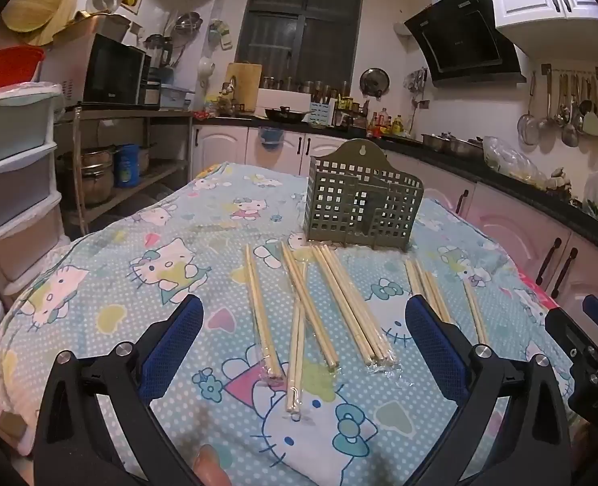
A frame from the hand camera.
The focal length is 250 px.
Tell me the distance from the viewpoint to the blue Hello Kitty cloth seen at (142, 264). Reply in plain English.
Its depth is about 0.250m.

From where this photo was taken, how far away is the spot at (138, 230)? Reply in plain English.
The camera is 0.307m from the spot at (138, 230).

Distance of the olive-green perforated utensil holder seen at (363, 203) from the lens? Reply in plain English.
Estimated at 0.372m.

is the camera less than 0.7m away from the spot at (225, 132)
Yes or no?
no

